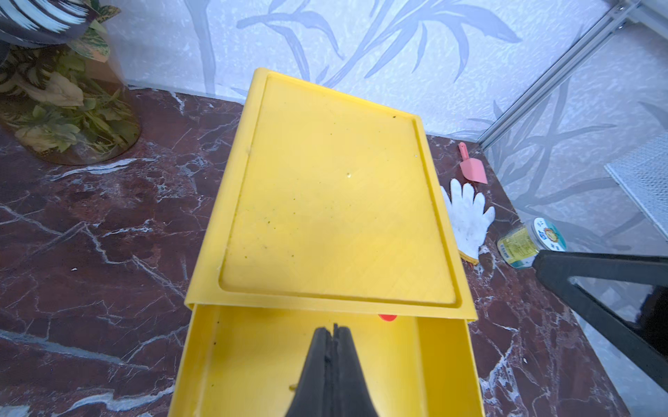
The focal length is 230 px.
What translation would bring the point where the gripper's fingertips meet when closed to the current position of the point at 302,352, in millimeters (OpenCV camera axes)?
(-24, 58, 91)

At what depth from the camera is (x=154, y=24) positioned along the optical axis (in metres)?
0.406

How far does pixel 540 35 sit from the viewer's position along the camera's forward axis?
529 millimetres

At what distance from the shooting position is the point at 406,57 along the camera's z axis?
0.526 metres

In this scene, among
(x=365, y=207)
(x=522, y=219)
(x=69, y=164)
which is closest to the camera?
(x=365, y=207)

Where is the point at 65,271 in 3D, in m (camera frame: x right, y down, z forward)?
(-0.324, 0.073, 0.284)

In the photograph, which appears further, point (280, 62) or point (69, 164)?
point (280, 62)

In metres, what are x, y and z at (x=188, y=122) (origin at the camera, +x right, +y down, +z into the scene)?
(-0.274, -0.152, 0.444)

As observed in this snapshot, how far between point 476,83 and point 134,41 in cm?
75.8

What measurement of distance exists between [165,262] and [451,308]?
0.350 meters

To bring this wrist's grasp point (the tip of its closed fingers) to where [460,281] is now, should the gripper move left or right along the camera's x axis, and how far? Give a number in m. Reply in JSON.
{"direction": "right", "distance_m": 0.096}

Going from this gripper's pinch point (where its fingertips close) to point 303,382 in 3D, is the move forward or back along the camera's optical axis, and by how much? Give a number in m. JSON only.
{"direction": "back", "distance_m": 0.029}

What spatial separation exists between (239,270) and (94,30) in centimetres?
28.1

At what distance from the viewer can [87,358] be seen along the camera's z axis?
25.4 centimetres

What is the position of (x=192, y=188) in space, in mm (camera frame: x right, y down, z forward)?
(-229, -30, 384)

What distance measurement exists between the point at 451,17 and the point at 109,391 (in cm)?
76.0

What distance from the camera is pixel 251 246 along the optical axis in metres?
0.143

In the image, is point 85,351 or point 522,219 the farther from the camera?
point 522,219

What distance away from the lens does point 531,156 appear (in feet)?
2.165

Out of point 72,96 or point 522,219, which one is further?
point 522,219

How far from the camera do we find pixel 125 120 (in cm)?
36.4

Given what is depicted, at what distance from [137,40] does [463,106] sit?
76.6cm

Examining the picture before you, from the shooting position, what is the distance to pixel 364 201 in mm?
189

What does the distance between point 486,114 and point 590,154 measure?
0.841 ft

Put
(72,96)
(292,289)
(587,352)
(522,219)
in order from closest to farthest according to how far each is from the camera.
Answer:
(292,289), (72,96), (587,352), (522,219)

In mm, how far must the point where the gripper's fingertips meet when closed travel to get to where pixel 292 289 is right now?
50

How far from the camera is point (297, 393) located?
2.48 inches
